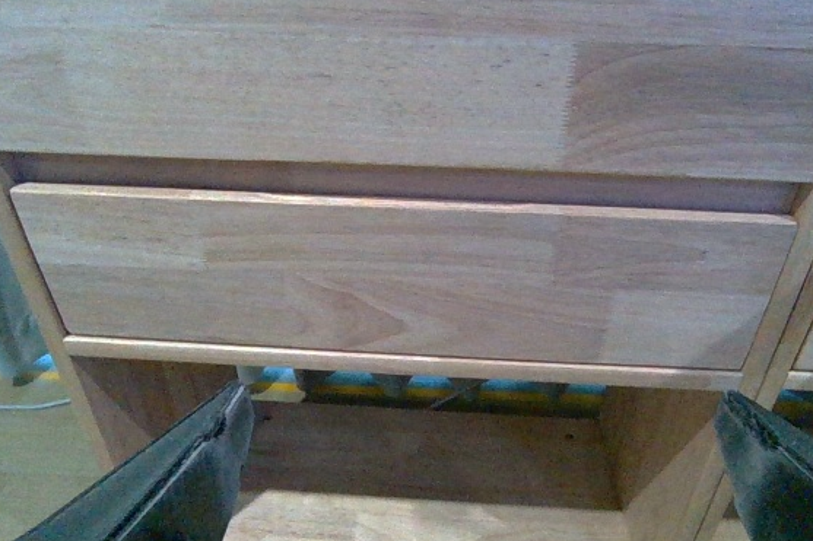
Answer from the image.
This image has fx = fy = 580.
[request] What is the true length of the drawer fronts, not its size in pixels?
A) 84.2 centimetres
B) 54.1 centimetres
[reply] B)
